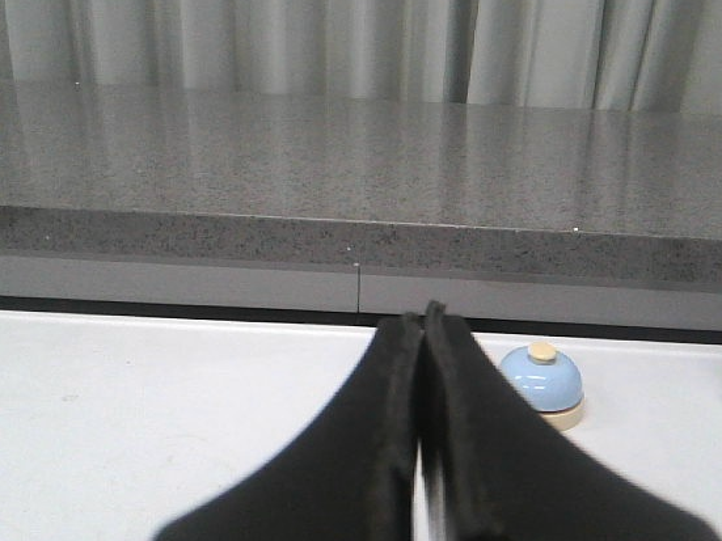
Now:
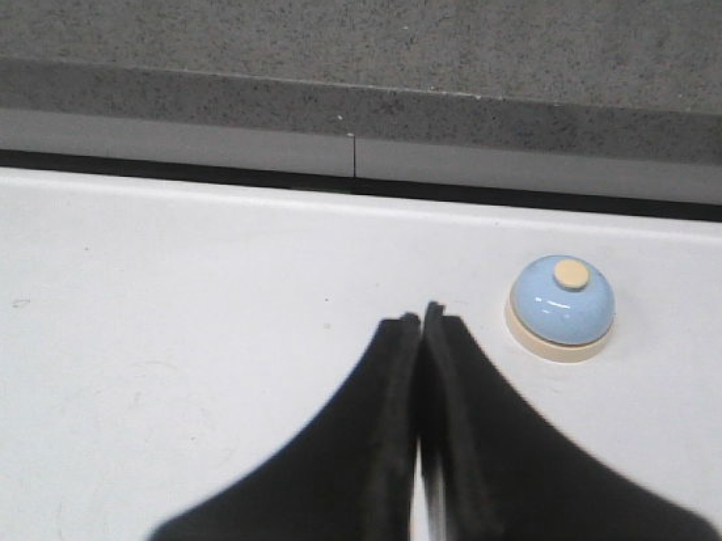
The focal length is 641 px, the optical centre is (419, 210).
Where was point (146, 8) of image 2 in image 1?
[199, 185]
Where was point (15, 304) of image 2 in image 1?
[65, 398]
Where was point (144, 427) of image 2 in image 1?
[176, 479]
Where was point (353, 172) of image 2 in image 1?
[357, 307]
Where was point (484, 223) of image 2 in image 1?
hidden
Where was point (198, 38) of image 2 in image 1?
[240, 199]
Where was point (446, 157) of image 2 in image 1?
[434, 286]
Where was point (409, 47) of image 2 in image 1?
[402, 203]
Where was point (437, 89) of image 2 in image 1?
[425, 222]
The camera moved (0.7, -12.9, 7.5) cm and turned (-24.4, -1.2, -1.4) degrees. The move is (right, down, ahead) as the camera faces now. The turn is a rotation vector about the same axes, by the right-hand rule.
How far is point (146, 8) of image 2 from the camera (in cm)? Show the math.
Match in image 1: (199, 185)
Lens distortion: small
Without the rotation = (199, 185) rotated by (24.4, 1.2, 1.4) degrees = (193, -116)
Disparity in y = -116 - 8 = -124 px
Pixels from centre = -116 - 210 = -326 px
Depth = (focal length * move down - pixels from centre * move ahead) / disparity = (641 * (-12.9) - (-326) * 7.5) / (-124) = (-8268.9 - (-2445)) / (-124) = -5823.9 / (-124) = 47.0 cm
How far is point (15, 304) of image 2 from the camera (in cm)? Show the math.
Match in image 1: (65, 398)
Lens distortion: small
Without the rotation = (65, 398) rotated by (24.4, 1.2, 1.4) degrees = (91, 111)
Disparity in y = 111 - 304 = -193 px
Pixels from centre = 111 - 210 = -99 px
Depth = (focal length * move down - pixels from centre * move ahead) / disparity = (641 * (-12.9) - (-99) * 7.5) / (-193) = (-8268.9 - (-742.5)) / (-193) = -7526.4 / (-193) = 39.0 cm
